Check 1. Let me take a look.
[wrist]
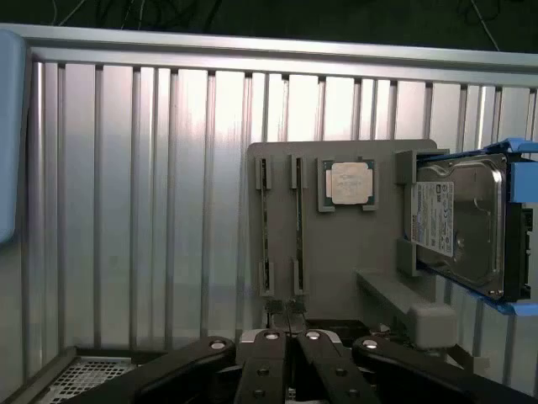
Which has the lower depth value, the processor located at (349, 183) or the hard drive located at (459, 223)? hard drive
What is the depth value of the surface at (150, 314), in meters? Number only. 0.366
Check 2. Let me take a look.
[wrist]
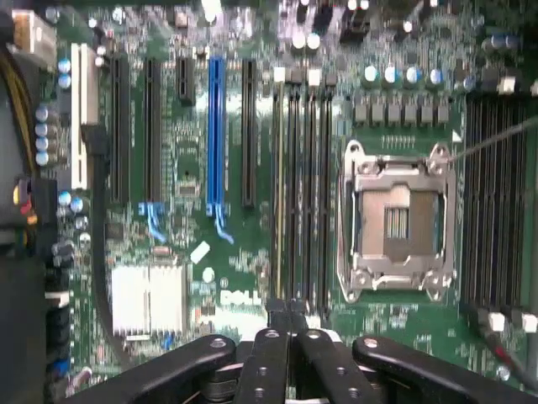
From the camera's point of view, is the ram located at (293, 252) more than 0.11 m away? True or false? True
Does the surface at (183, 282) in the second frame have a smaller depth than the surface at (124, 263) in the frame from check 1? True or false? True
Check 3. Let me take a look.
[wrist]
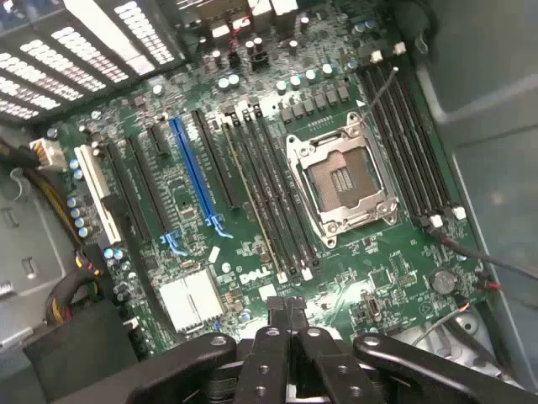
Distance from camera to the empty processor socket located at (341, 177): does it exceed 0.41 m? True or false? False
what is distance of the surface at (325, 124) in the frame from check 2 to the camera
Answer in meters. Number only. 0.211
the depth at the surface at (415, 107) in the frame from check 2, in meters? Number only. 0.208
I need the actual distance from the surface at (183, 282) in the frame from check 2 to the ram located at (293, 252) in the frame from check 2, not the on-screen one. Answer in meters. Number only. 0.073
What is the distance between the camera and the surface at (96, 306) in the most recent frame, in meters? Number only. 0.248
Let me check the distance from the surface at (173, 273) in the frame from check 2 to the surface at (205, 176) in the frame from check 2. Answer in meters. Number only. 0.065
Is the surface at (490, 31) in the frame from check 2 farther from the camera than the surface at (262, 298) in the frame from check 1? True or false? False
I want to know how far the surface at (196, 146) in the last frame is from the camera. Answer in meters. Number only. 0.288
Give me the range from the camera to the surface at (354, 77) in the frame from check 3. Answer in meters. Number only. 0.285
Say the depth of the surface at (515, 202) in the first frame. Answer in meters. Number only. 0.213
